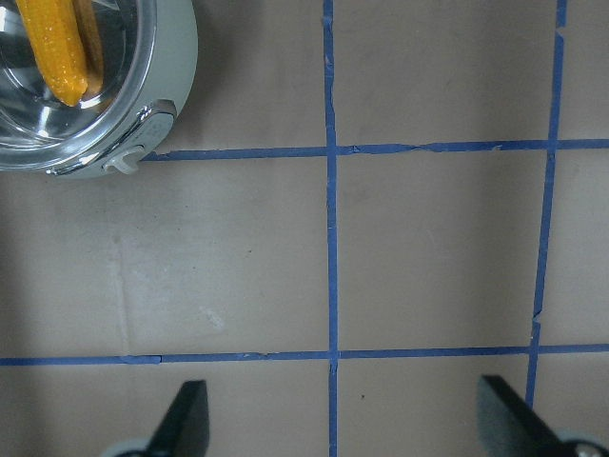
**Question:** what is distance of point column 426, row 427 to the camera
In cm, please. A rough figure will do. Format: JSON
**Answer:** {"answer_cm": 54}

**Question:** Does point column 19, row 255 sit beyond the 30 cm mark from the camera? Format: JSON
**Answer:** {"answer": true}

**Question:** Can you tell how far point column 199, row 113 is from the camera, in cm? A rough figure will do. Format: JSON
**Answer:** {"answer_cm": 47}

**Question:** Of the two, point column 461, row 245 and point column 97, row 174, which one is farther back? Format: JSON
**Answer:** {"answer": "point column 461, row 245"}

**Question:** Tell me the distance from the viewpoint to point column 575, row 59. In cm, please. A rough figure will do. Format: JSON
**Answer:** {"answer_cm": 45}

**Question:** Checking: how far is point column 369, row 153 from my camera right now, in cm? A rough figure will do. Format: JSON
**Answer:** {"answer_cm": 47}

